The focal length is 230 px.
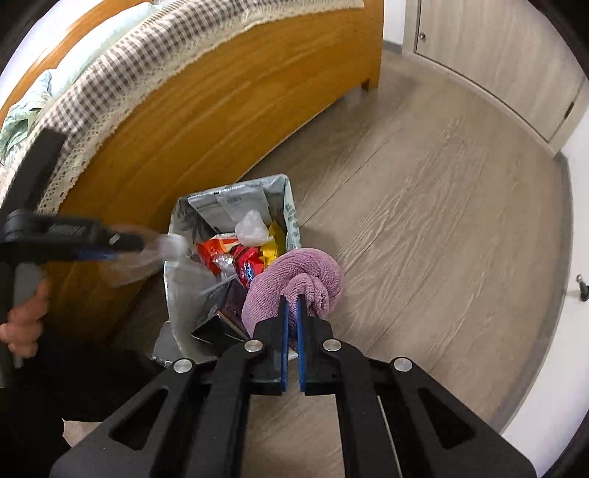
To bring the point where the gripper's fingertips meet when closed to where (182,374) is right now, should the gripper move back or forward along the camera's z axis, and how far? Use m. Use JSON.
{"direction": "back", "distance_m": 0.068}

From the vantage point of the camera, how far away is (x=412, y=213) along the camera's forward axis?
47.5 cm

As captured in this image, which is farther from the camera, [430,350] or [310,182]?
[310,182]

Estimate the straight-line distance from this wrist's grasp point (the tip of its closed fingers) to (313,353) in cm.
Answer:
5.0

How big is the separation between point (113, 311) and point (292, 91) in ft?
2.271

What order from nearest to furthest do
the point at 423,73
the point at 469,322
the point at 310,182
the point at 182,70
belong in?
the point at 182,70, the point at 469,322, the point at 310,182, the point at 423,73

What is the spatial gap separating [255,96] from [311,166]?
0.245 m

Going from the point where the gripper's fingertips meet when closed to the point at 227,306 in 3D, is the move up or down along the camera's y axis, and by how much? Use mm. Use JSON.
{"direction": "down", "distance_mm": 53}

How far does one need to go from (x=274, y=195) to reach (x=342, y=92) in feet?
1.551

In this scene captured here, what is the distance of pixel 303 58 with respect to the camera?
1.205ft

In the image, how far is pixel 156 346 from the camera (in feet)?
1.395

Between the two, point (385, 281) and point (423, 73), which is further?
point (423, 73)

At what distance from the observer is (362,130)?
58.6cm

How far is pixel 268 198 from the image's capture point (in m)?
0.355

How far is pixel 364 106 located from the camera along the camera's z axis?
626 millimetres

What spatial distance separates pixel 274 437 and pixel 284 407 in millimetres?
86

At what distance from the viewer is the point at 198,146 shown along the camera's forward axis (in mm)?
362

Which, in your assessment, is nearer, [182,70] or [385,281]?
[182,70]

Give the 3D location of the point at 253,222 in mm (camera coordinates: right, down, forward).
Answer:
(-64, -36, 367)

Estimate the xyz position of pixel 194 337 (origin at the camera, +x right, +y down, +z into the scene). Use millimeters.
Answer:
(-144, 137, 290)

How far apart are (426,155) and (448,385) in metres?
0.591

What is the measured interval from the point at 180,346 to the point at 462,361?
0.540m

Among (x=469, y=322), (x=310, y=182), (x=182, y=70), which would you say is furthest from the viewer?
(x=310, y=182)

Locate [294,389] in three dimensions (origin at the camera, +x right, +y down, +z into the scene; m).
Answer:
(0.003, 0.294, 0.388)

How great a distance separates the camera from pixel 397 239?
1.513 feet

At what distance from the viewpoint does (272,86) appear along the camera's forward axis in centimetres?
38.0

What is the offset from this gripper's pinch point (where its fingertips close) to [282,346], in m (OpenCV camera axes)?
(-0.005, 0.004, -0.045)
